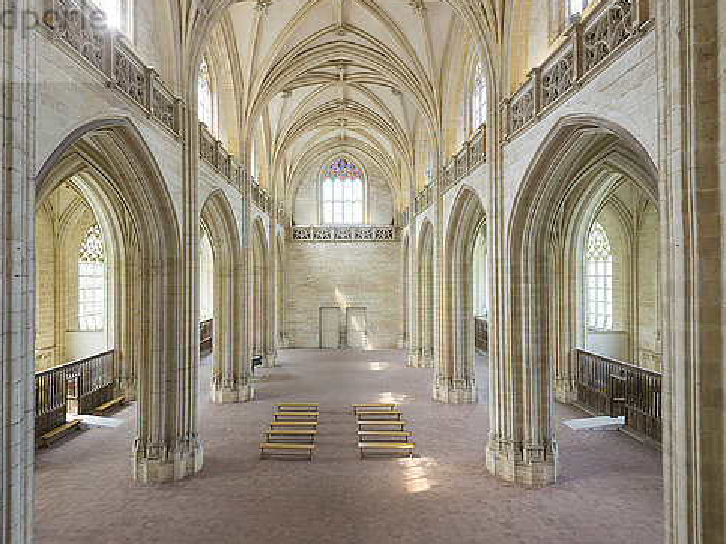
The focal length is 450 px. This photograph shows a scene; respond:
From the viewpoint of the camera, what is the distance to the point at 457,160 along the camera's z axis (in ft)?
46.6

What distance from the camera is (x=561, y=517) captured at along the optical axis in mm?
7711

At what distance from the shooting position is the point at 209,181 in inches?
478

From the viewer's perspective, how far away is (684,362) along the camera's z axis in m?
4.52

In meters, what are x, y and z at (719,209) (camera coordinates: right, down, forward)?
(3.22, -0.57, 4.31)

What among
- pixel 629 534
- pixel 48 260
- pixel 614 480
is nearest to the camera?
pixel 629 534

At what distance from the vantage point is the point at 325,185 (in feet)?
95.7

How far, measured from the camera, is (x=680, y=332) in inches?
179

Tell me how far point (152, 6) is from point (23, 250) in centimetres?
683

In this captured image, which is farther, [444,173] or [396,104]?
[396,104]

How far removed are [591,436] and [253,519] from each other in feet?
29.0

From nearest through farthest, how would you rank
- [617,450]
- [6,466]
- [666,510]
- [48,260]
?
1. [6,466]
2. [666,510]
3. [617,450]
4. [48,260]

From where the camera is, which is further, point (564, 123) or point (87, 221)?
point (87, 221)

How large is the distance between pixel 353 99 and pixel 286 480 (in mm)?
18790

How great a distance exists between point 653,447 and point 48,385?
15146 mm

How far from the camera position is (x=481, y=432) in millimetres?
12131

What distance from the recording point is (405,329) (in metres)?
27.3

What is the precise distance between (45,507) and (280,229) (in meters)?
19.8

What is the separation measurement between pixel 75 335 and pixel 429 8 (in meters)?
18.9

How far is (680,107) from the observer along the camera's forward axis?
4.50m

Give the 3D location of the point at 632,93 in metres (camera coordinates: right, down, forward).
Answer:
(3.29, -2.19, 5.76)

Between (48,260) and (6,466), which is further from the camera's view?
(48,260)

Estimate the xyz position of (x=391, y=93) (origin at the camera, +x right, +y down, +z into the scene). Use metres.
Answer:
(1.29, -8.34, 21.27)
